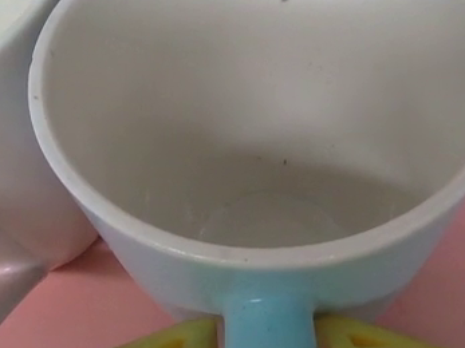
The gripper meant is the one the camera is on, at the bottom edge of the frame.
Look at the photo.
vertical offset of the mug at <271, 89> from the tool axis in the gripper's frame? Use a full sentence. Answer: The up/down move of the end effector in its own frame that lines it up with the mug at <271, 89> is 2.6 cm up.
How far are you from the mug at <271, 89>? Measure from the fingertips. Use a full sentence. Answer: From the end effector fingertips to the mug at <271, 89> it is 6.7 cm.
